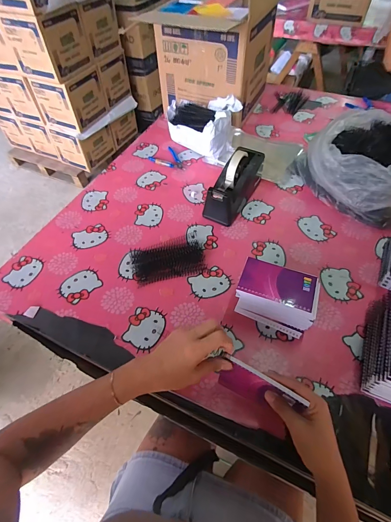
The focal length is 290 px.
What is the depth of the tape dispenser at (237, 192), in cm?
70.4
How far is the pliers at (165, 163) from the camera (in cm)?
85.4
